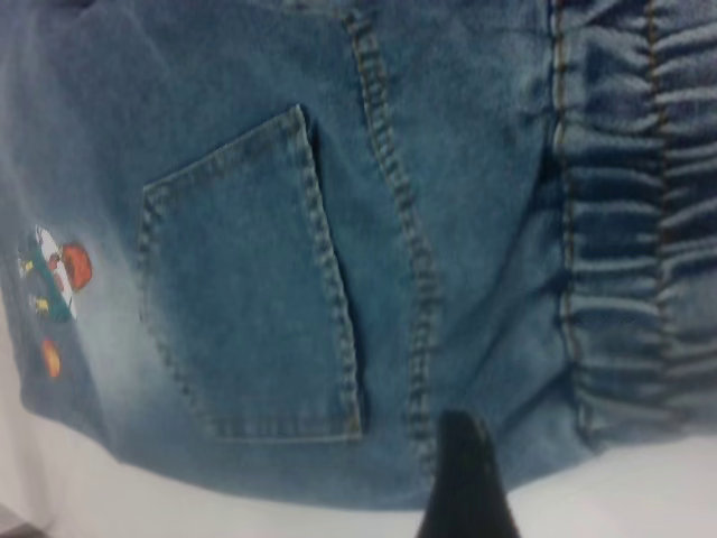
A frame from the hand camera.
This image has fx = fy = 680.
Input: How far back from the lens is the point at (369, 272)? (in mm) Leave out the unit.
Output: 234
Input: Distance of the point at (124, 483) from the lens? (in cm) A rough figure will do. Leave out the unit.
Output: 46
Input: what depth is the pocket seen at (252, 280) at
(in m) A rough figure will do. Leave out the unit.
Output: 0.28
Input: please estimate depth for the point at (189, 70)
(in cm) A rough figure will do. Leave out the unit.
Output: 27
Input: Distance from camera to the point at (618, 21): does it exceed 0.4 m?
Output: no
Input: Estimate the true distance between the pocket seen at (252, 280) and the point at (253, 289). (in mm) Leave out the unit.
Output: 4
